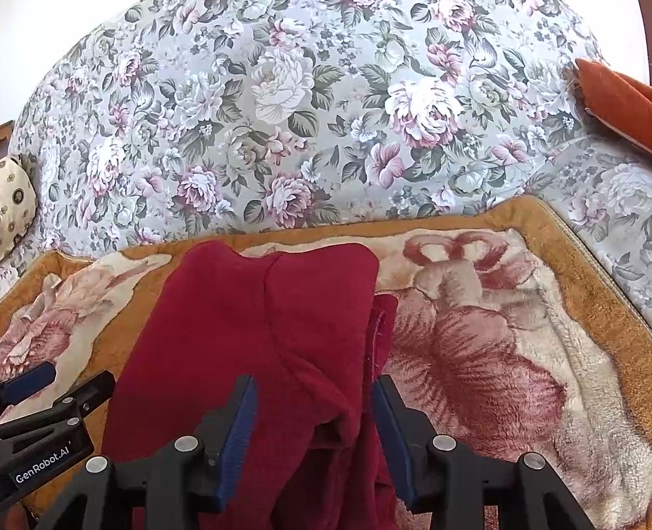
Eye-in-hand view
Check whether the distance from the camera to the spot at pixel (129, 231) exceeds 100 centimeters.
Nope
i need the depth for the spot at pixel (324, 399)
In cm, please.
13.2 centimeters from the camera.
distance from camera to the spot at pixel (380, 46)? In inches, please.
16.1 inches from the camera.
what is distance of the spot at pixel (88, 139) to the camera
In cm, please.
About 49.6 centimeters.
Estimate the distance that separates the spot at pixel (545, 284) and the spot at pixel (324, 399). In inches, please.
About 10.9 inches.
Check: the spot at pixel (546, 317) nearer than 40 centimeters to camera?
Yep
